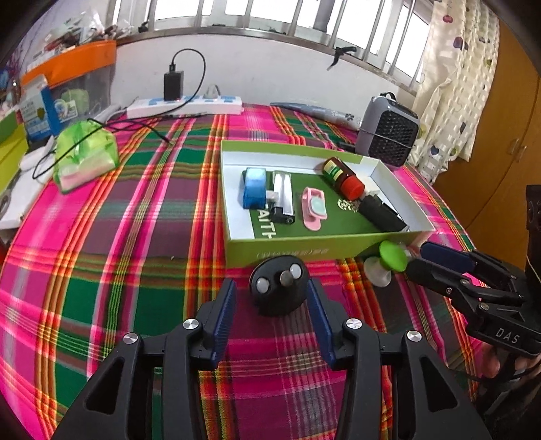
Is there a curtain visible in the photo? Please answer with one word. Yes
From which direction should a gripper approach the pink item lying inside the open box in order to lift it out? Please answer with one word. Above
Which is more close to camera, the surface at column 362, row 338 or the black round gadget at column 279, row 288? The surface at column 362, row 338
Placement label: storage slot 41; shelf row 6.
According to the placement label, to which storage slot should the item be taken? Storage slot 41
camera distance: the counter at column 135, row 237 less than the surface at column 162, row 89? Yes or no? Yes
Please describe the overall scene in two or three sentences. A table covered with a multicoloured plaid cloth holds an open green and white box containing several small items, with a rounded black object in front of it. Black gripper parts extend into the view from the lower edge and the right side. Windows, a patterned curtain and a brown wooden surface are visible in the background.
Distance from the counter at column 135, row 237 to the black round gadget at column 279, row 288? Roughly 5.1 inches
